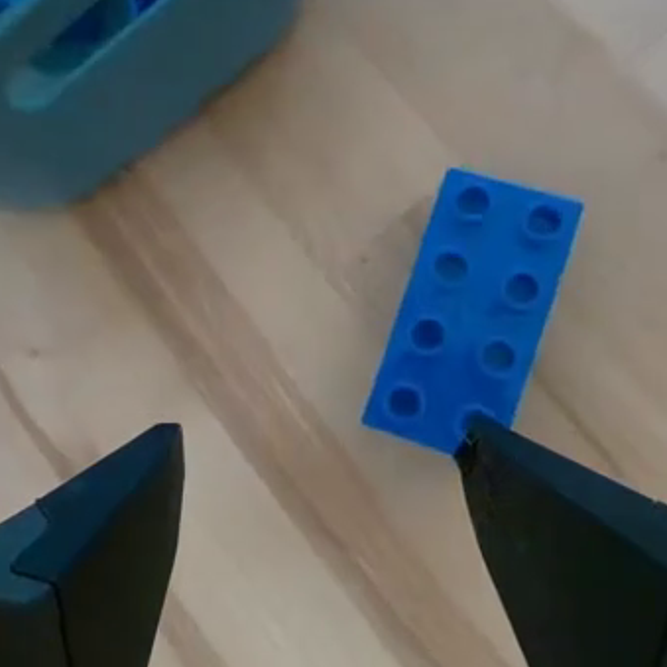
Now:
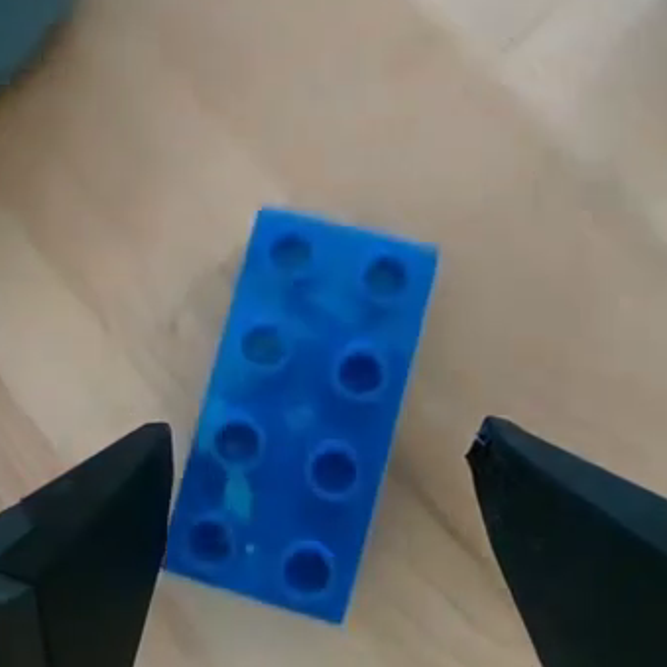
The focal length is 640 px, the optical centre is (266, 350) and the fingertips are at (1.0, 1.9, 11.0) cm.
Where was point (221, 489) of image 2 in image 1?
[415, 367]
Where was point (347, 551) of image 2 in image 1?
[504, 414]
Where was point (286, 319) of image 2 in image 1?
[468, 248]
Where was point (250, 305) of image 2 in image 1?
[441, 238]
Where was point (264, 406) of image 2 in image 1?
[449, 309]
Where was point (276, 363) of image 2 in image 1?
[459, 279]
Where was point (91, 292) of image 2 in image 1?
[304, 232]
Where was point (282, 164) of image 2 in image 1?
[457, 135]
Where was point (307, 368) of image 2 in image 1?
[482, 284]
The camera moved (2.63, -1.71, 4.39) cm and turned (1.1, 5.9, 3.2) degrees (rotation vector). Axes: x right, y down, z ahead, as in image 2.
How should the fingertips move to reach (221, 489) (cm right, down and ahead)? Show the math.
Match in image 1: (415, 367)
Lens distortion: small
Without the rotation = (415, 367) rotated by (-1.1, -5.9, -3.2) degrees = (348, 373)
Parallax in x = 348 - 221 = 127 px
Pixels from centre = 348 - 266 = 82 px
Depth = (focal length * move right - pixels from centre * move ahead) / parallax = (640 * 2.63 - 82 * 4.39) / 127 = (1683.2 - 359.98) / 127 = 1323.22 / 127 = 10.4 cm
Right of the camera = (x - centre x) * depth / focal length = (221 - 266) * 10.4 / 640 = -0.7 cm
Down from the camera = (y - centre y) * depth / focal length = (489 - 350) * 10.4 / 640 = 2.3 cm
From the fingertips = (right, down, depth) - fingertips = (-0.7, 2.3, 10.4) - (1.0, 1.9, 11.0) = (-1.7, 0.4, -0.6) cm
Between the fingers? yes
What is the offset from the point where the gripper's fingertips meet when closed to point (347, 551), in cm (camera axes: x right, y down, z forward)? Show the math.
Match in image 1: (504, 414)
Lens distortion: small
Without the rotation = (504, 414) rotated by (-1.1, -5.9, -3.2) degrees = (435, 413)
Parallax in y = 413 - 551 = -138 px
Pixels from centre = 413 - 350 = 63 px
Depth = (focal length * move down - pixels from centre * move ahead) / parallax = (640 * (-1.71) - 63 * 4.39) / (-138) = (-1094.4 - 276.57) / (-138) = -1370.97 / (-138) = 9.9 cm
Right of the camera = (x - centre x) * depth / focal length = (347 - 266) * 9.9 / 640 = 1.3 cm
Down from the camera = (y - centre y) * depth / focal length = (551 - 350) * 9.9 / 640 = 3.1 cm
From the fingertips = (right, down, depth) - fingertips = (1.3, 3.1, 9.9) - (1.0, 1.9, 11.0) = (0.3, 1.2, -1.1) cm
Between the fingers? yes
